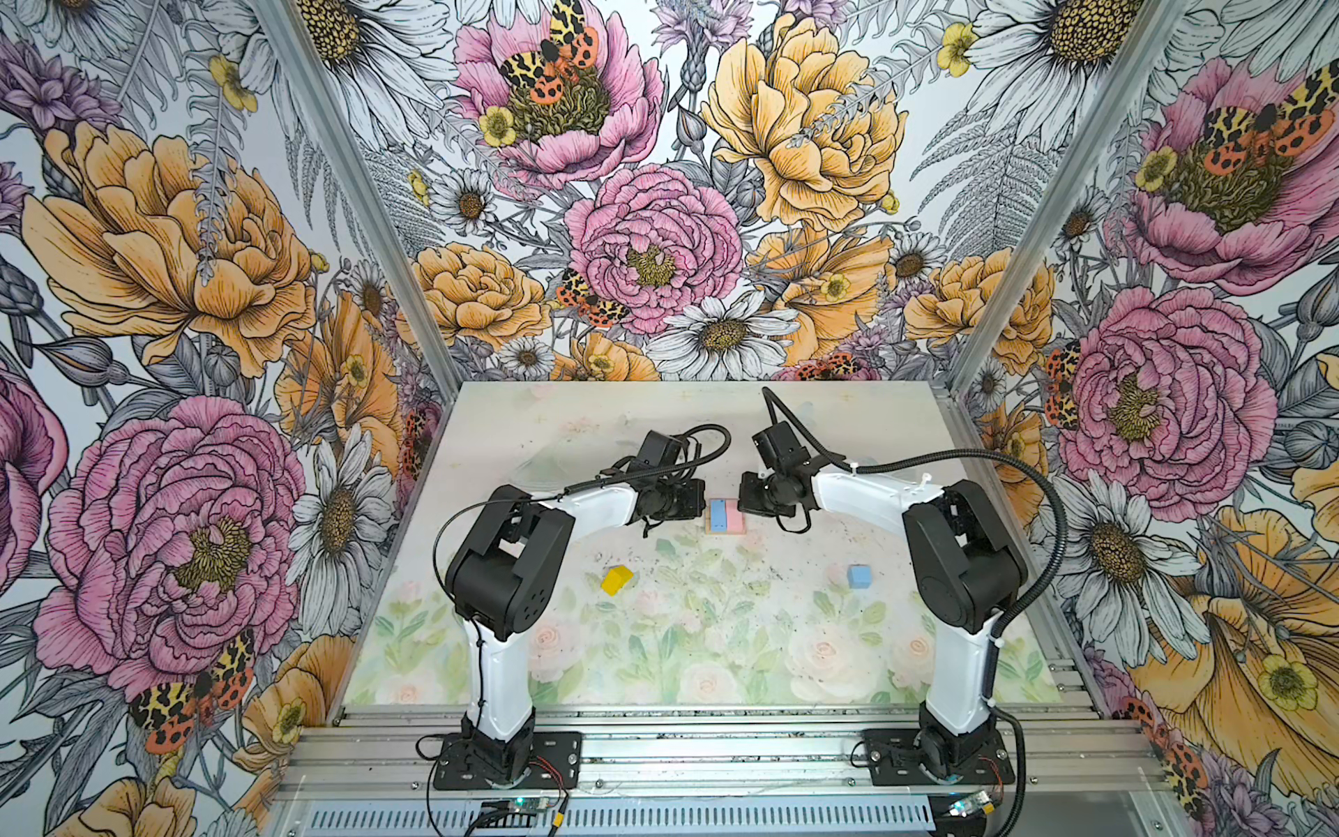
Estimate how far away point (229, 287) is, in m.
0.647
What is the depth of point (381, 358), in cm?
97.8
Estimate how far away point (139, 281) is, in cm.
54.4
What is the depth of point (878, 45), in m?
0.774
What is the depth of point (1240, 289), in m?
0.647
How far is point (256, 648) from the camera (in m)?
0.690
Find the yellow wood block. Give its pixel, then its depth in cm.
(619, 576), 91.9 cm
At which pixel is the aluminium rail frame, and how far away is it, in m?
(683, 751), 0.775 m
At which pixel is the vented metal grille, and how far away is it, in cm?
(315, 817), 71.0 cm
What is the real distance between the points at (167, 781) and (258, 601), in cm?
19.8
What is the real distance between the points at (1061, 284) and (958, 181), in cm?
26.7
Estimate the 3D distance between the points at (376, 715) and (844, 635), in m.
0.745
